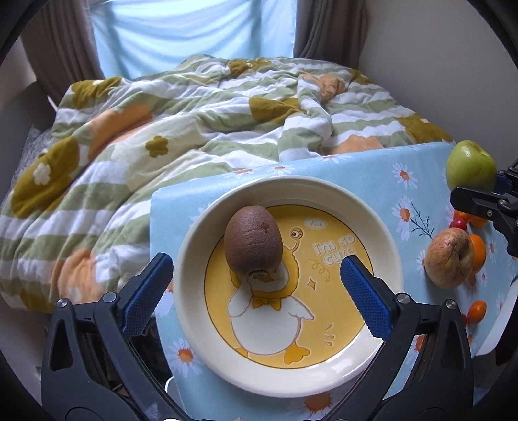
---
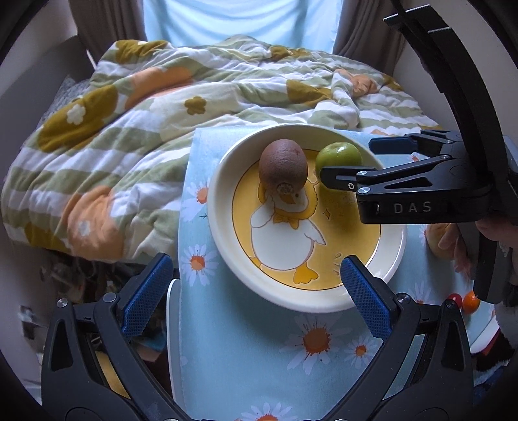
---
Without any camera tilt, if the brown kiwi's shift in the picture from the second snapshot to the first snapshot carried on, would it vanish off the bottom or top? Bottom
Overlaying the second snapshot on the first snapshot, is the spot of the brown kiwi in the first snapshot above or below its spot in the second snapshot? Below
